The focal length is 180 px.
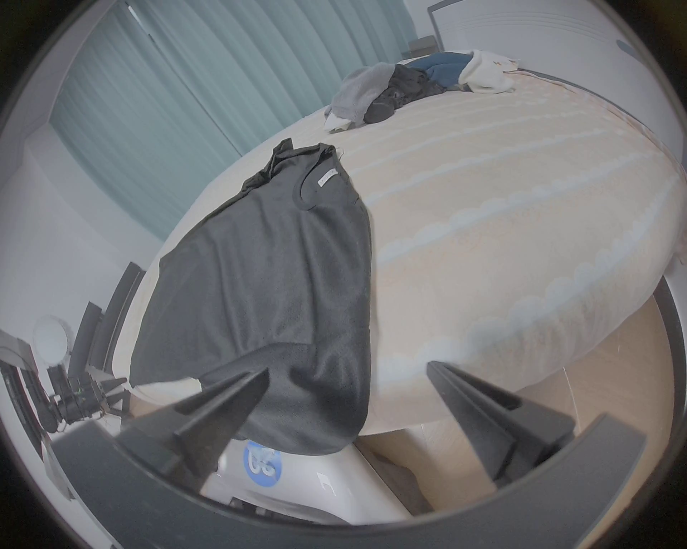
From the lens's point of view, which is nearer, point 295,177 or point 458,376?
point 458,376

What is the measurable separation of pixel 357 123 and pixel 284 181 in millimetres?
225

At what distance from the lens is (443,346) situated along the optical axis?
0.09 meters

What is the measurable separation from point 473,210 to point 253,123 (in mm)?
1745

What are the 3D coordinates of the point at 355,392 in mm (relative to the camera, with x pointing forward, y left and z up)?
(97, -7, -68)

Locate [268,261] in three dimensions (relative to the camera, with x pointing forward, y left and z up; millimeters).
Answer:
(191, 80, 14)

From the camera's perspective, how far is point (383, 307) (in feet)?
0.39

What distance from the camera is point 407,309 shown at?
11.0cm

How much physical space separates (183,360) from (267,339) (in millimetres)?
148

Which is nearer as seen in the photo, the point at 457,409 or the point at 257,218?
the point at 457,409

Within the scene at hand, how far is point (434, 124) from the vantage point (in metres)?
0.23

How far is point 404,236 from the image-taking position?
13.9cm

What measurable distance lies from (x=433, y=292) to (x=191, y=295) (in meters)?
0.32

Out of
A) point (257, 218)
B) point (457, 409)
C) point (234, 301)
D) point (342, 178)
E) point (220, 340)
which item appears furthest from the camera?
point (257, 218)

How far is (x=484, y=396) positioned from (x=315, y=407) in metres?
0.09

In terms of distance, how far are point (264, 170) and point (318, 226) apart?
0.31 meters

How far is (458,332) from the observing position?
0.09 m

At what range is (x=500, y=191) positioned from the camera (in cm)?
11.9

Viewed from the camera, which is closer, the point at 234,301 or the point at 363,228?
the point at 363,228

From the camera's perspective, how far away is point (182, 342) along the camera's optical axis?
188mm

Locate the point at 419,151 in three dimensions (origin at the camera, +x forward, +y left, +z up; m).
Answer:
(0.201, -0.098, 0.158)

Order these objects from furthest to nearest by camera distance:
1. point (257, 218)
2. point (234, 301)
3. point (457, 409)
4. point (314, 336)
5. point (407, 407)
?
point (257, 218), point (234, 301), point (314, 336), point (407, 407), point (457, 409)

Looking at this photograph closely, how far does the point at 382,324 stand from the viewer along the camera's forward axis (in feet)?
0.37
